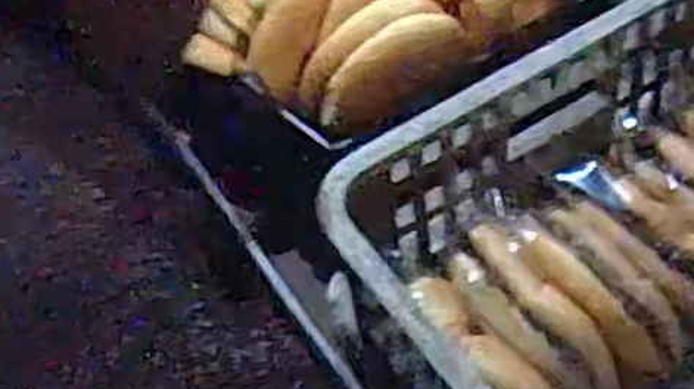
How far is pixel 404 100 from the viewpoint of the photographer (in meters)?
0.820

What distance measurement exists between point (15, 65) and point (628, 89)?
44.8 centimetres

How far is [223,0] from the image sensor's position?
83.7cm

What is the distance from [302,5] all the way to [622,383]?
39.9 centimetres

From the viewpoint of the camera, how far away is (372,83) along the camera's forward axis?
2.635 feet

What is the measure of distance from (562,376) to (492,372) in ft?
0.153

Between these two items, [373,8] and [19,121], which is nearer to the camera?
[19,121]

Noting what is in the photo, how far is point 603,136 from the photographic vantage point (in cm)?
74.1

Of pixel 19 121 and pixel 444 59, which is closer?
pixel 19 121

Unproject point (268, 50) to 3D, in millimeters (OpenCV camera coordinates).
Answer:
(-65, -119, 810)

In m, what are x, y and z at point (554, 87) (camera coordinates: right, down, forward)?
(0.142, -0.073, 0.670)

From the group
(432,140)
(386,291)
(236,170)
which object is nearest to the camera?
(386,291)

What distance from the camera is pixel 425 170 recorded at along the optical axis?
637mm

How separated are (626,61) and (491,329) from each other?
24.7 cm

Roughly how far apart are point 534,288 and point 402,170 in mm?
111

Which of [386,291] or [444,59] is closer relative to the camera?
[386,291]

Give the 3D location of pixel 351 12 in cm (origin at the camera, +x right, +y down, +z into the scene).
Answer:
(0.4, -15.0, 80.8)

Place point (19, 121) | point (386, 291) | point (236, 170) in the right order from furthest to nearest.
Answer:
point (236, 170) > point (19, 121) > point (386, 291)

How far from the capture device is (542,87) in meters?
0.664

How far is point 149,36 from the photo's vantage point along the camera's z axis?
777 millimetres

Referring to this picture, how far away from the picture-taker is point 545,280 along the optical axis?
607 millimetres

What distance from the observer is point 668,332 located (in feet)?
2.072

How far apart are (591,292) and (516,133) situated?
12.8 centimetres
